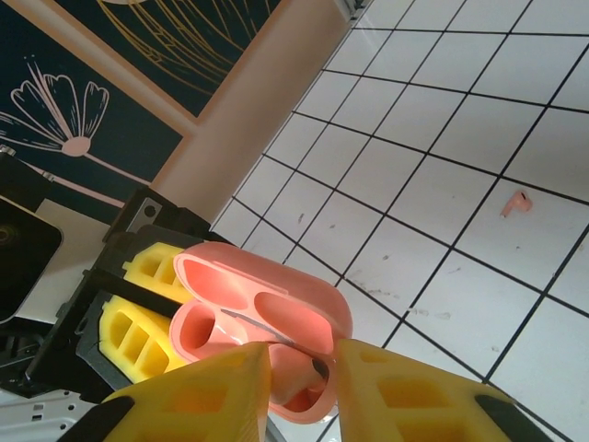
How far is the loose earbud at pixel column 518, row 203 from me, looking through this camera?
(A) 39 cm (B) 22 cm
Answer:
A
how far away is the point at column 535, row 46 from the camera in this shot
(A) 352 cm (B) 90 cm (C) 46 cm (D) 178 cm
Answer:
C
The point at column 58, row 37 — depth?
(A) 30 cm (B) 51 cm (C) 88 cm (D) 153 cm
Answer:
B
